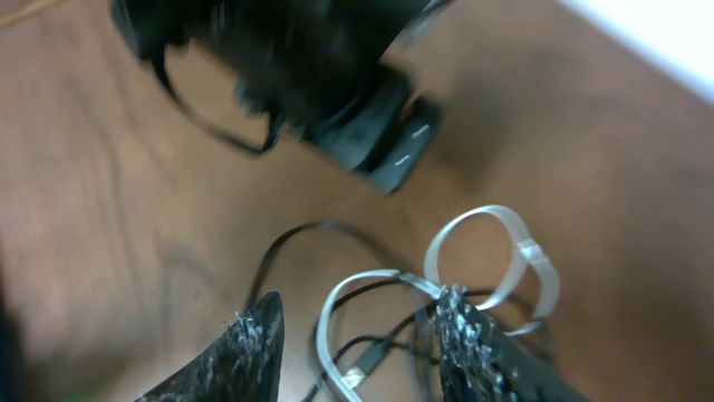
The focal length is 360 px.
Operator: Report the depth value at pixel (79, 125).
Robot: 0.457 m.
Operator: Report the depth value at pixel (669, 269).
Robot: 0.308 m.
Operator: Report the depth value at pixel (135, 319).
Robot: 0.346 m.
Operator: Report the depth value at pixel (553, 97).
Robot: 0.391 m.
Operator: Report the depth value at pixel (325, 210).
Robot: 0.368 m.
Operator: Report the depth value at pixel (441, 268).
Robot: 0.331 m.
